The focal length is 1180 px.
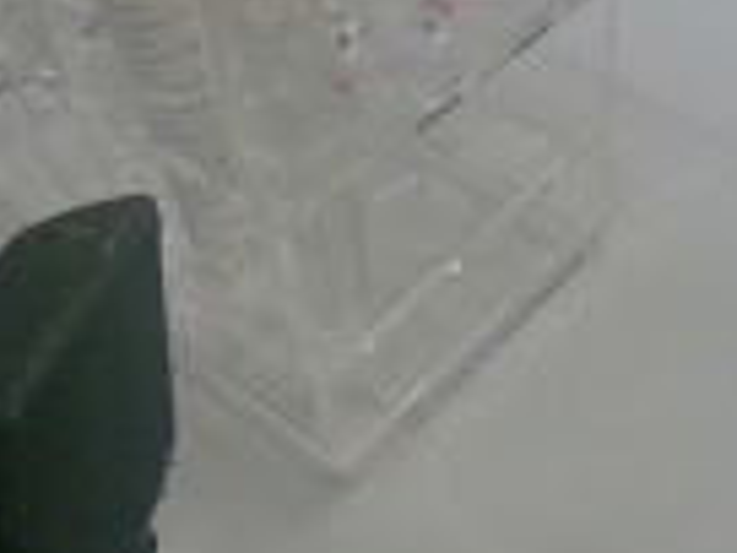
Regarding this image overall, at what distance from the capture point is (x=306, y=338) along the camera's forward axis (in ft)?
0.626

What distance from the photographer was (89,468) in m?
0.082

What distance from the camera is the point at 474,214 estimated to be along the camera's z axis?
0.218 meters

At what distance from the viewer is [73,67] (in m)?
0.199

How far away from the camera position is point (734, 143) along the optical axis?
10.52 inches

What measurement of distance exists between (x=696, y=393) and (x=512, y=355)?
0.037 metres

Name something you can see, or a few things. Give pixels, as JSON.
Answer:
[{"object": "clear acrylic rack", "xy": [376, 219]}]

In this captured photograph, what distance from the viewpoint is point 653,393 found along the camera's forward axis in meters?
0.225

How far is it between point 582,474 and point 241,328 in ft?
0.229

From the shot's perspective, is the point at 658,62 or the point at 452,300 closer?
the point at 452,300

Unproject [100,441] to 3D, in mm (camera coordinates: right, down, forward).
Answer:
(-19, 12, 84)

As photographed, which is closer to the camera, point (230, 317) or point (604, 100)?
point (230, 317)

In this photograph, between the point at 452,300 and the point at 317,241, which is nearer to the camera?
the point at 317,241

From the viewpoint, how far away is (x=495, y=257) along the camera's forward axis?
24.1 centimetres

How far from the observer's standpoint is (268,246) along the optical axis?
17.8 centimetres

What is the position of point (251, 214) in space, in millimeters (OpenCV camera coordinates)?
(-17, -9, 181)

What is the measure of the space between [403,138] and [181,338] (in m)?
0.090

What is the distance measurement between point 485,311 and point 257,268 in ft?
0.171
